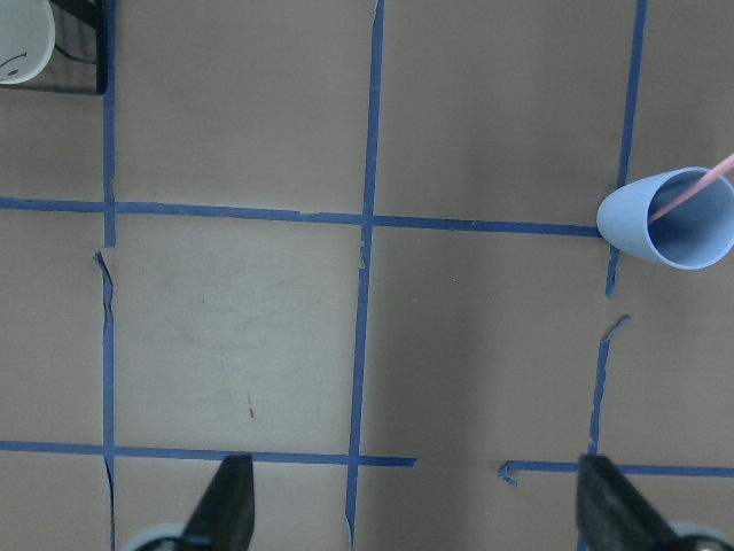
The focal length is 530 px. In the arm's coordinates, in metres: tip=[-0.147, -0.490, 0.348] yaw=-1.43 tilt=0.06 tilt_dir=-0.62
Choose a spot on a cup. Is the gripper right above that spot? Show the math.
Cup: pixel (692, 238)
Going straight down, the gripper lands at: (371, 311)
Gap right in the picture ≈ 0.275 m
Gap up in the picture ≈ 0.064 m
Picture right, in the arm's axes = (cos(yaw), sin(yaw)) = (cos(-1.43), sin(-1.43)) = (0.140, -0.990)
Picture up, in the arm's axes = (-sin(yaw), cos(yaw)) = (0.990, 0.140)
Move = gap right * picture right + gap up * picture up = 0.275 * (0.140, -0.990) + 0.064 * (0.990, 0.140) = (0.102, -0.263) m
Target = tip + move = (-0.147, -0.490) + (0.102, -0.263) = (-0.045, -0.753) m
Distance to move = sqrt(0.102^2 + (-0.263)^2) = 0.282 m
Lined up (within 0.02 m)? 0.282 >= 0.02, so no
